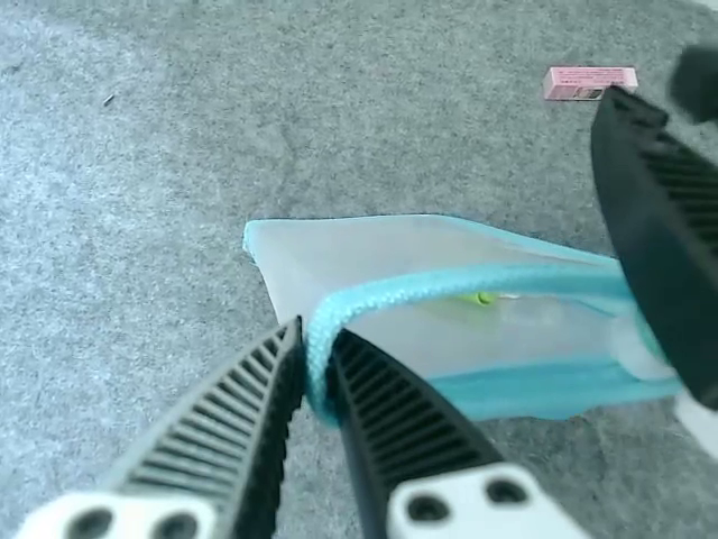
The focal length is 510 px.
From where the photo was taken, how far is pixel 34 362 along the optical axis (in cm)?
28.9

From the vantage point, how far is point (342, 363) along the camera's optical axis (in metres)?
0.116

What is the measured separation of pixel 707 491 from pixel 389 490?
280 mm

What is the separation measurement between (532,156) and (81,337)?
0.973 feet

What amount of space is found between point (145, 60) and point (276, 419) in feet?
1.061

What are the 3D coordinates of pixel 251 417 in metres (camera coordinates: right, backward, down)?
(-0.020, -0.096, 0.027)

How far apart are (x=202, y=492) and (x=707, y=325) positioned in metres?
0.085

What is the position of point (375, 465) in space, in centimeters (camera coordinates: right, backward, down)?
(0.3, -8.6, 3.2)

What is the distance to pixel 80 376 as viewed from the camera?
28.7cm

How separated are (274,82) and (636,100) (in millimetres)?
270

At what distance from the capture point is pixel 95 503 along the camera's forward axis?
0.237 ft

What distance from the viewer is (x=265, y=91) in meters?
0.337

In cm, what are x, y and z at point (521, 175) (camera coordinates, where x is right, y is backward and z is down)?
(10.5, -32.5, -6.2)

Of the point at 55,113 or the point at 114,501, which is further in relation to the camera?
the point at 55,113

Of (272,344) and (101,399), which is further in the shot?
(101,399)

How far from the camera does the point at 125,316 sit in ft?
0.972

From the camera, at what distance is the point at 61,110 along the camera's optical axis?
333 mm

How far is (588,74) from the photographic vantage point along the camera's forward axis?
337mm

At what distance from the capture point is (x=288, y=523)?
26.9 cm

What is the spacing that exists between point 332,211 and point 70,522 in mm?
258

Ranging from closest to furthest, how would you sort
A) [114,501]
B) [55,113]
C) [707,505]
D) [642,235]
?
[114,501] → [642,235] → [707,505] → [55,113]

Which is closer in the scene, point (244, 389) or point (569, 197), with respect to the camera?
point (244, 389)

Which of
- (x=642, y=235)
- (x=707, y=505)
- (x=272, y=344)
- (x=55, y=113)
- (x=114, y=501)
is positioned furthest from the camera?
(x=55, y=113)
